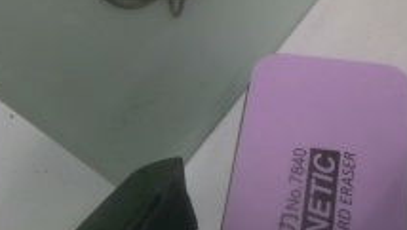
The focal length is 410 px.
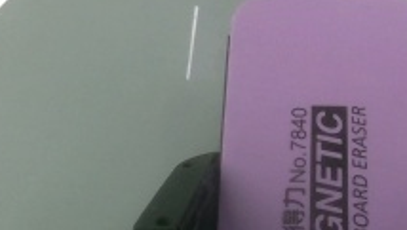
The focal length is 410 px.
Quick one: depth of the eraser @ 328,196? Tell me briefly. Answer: Looks like 7.8 centimeters.
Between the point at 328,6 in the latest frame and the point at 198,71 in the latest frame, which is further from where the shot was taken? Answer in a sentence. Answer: It would be the point at 198,71 in the latest frame.
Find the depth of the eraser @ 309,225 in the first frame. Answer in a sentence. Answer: The camera is 10.5 centimeters from the eraser @ 309,225 in the first frame.
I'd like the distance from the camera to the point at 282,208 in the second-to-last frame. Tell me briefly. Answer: 10.8 centimeters or so.
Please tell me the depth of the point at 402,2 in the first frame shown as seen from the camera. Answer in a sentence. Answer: The point at 402,2 in the first frame shown sits about 16.6 centimeters away.
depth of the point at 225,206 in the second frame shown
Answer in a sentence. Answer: I'd say 8.2 centimeters.
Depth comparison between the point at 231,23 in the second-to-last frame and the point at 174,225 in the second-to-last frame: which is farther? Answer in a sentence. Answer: The point at 231,23 in the second-to-last frame is more distant.
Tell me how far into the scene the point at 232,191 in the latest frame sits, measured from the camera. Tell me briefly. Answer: Somewhere near 8.3 centimeters.
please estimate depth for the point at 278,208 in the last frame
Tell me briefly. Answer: 7.9 centimeters from the camera.
